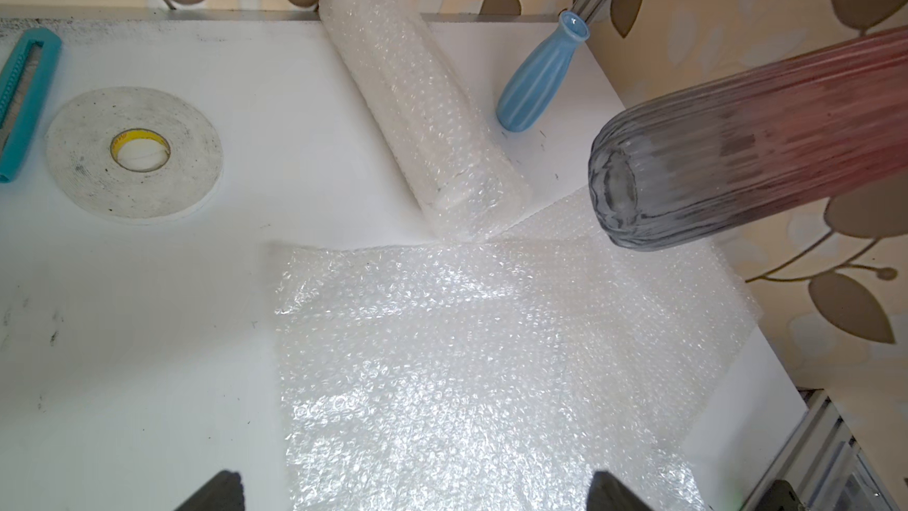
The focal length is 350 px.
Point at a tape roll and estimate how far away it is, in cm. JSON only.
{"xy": [105, 118], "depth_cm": 29.2}
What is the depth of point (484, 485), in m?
0.310
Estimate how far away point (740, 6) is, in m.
0.500
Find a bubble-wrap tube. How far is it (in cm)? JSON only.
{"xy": [467, 185], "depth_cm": 32.9}
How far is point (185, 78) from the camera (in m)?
0.340
